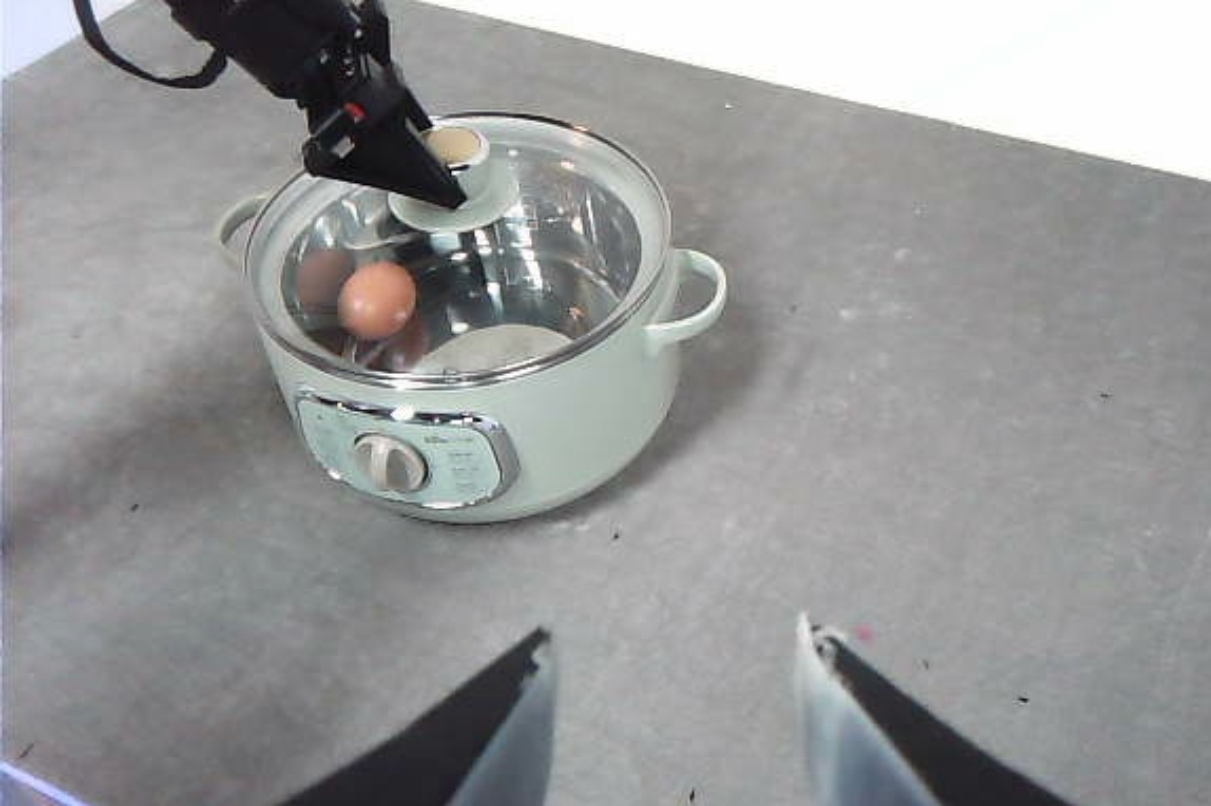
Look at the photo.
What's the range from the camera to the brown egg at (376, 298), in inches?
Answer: 23.0 inches.
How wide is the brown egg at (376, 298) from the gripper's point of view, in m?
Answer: 0.046 meters.
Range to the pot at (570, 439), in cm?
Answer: 52.2 centimeters.
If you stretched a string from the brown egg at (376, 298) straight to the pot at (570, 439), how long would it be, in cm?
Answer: 16.7 centimeters.
